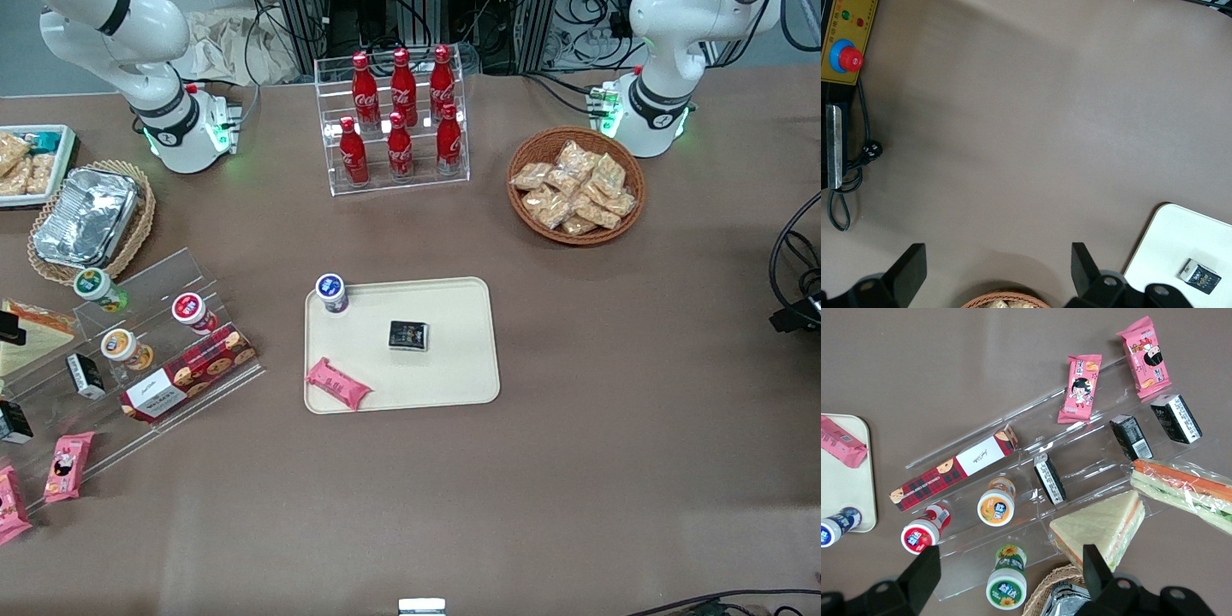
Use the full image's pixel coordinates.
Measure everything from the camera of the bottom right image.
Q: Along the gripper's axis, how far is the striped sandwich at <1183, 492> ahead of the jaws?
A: about 160 mm
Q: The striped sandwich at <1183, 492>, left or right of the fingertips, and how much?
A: right by 205 mm
